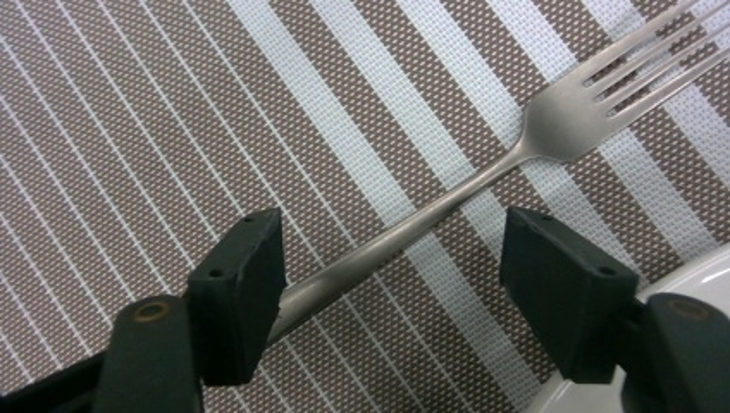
Q: Depth to the striped placemat seen at <173, 129>, please. (in m)
A: 0.132
Q: Check whether the distance from the camera to the fork seen at <481, 176> is below 0.06 meters.
A: No.
Q: What's the as-the-crow-flies distance from the striped placemat seen at <173, 129> to the fork seen at <481, 176> (m)?
A: 0.107
Q: Range to the spot at <451, 288> (m)?
A: 0.122
Q: How far from the camera would you say the spot at <362, 148> is (m)?
A: 0.125
Q: Of the spot at <603, 353> and the spot at <64, 264>, which lies nearer to the camera?
A: spot at <603, 353>
Q: depth from camera for the spot at <718, 169>
(in m)
A: 0.114
Q: What distance separates the spot at <446, 135> from the camera (m)?
A: 0.122
